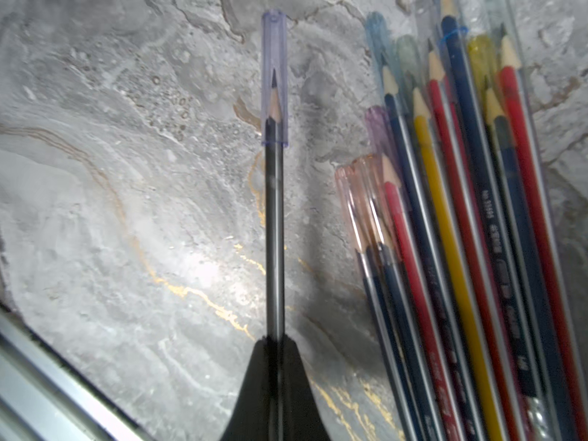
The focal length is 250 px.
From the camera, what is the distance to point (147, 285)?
5.27 inches

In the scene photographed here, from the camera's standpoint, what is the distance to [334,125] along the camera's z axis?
123 millimetres

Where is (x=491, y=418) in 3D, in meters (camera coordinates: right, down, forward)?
(0.083, 0.077, 0.110)

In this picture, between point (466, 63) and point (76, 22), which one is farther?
point (76, 22)

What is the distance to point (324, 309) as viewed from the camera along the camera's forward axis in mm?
122

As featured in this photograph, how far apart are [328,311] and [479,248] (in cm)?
7.0

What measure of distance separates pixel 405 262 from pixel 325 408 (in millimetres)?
76

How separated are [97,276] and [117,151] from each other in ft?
0.23

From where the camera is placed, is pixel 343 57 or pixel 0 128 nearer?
pixel 343 57

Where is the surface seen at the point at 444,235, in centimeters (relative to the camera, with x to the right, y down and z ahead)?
(6.6, 0.6, 11.3)

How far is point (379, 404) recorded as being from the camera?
0.390 ft

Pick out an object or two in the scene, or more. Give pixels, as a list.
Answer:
- bluish translucent protective cover [280, 76]

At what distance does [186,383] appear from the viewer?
0.13 m

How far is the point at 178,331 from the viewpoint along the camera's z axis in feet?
0.43

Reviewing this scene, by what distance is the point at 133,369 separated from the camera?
0.440 ft

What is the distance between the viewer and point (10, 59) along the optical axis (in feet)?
0.49

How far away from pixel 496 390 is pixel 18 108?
29.6 centimetres
